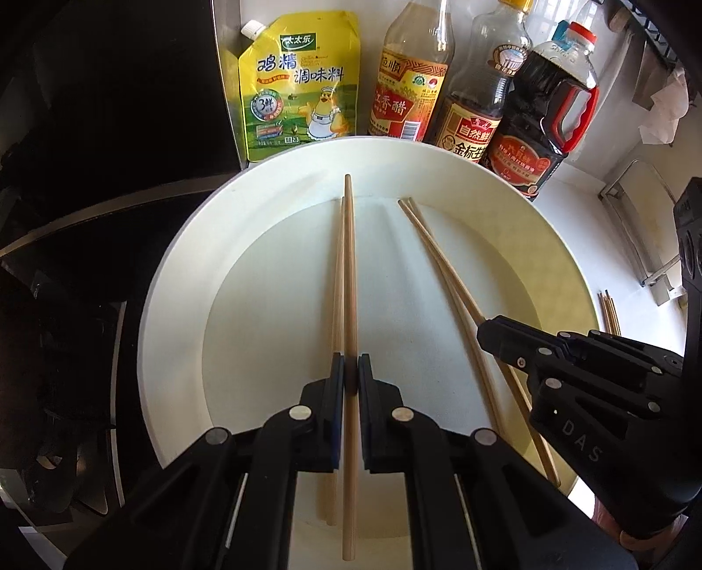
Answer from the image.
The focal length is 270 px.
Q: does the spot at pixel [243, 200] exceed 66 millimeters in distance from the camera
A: yep
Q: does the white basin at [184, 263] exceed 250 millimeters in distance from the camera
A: nope
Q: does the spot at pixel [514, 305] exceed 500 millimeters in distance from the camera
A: nope
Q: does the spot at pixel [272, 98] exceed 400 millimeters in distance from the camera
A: nope
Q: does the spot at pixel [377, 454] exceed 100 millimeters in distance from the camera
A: nope
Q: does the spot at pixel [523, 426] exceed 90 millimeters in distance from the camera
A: yep
